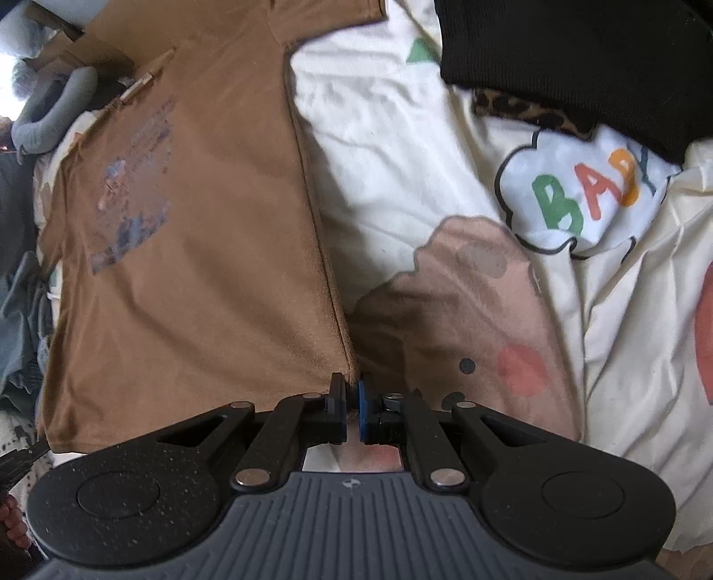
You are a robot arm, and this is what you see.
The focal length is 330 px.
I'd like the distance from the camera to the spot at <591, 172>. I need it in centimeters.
17.6cm.
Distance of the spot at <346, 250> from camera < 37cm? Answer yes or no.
Yes.
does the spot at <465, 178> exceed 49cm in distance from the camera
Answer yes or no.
No.
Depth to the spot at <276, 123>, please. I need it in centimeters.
28.1cm.
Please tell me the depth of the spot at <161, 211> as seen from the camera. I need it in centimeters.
33.3cm.
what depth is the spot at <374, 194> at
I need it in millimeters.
237mm.
